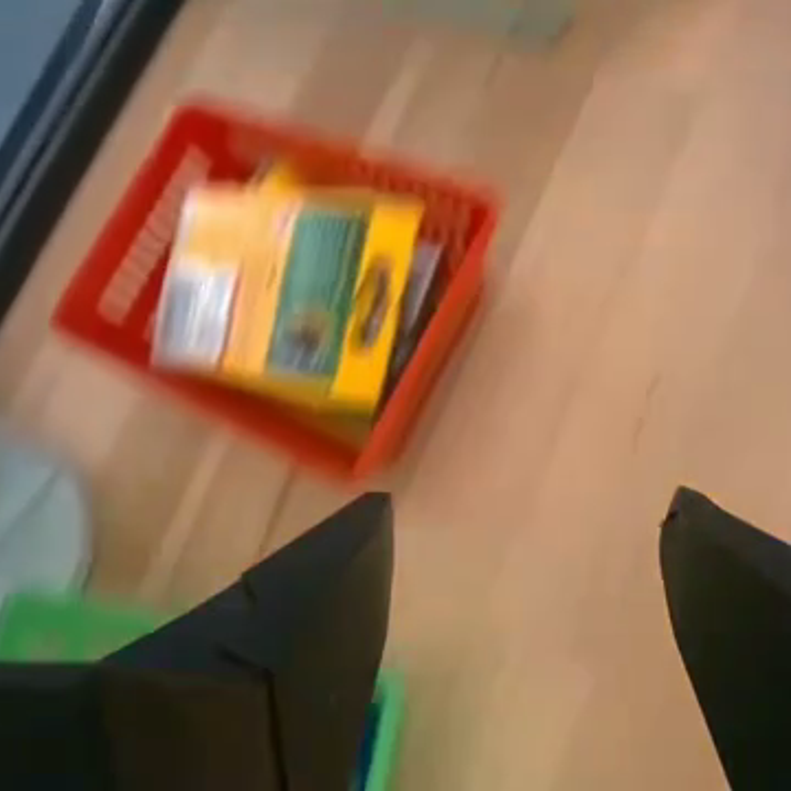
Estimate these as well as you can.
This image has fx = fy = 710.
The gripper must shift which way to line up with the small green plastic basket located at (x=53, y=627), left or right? left
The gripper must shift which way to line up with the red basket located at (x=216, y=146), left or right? left
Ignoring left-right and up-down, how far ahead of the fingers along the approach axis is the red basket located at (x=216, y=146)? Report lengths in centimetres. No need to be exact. 22
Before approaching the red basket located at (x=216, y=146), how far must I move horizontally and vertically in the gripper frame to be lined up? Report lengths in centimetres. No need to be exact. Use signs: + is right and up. [-11, 6]
